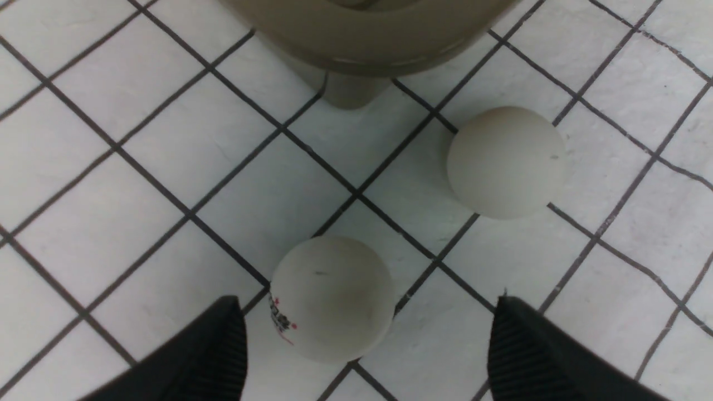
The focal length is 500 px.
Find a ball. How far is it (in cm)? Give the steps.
Position in the image: (506, 152)
Endpoints: (447, 163), (565, 163)
Apparent size = 565 - 447 = 118 px
True size ≈ 4.0 cm
Distance = focal length · true size / apparent size = 500 · 4.0 / 118 = 16.9 cm
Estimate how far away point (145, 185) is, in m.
0.181
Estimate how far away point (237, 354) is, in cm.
10.9
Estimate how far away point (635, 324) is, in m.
0.186
